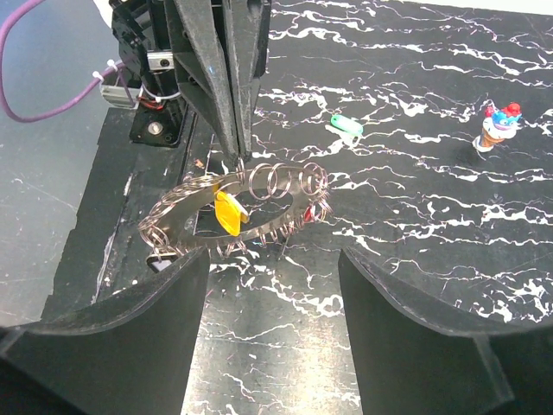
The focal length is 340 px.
Question: What does the yellow key measure across? I need it in millimetres.
Answer: 22

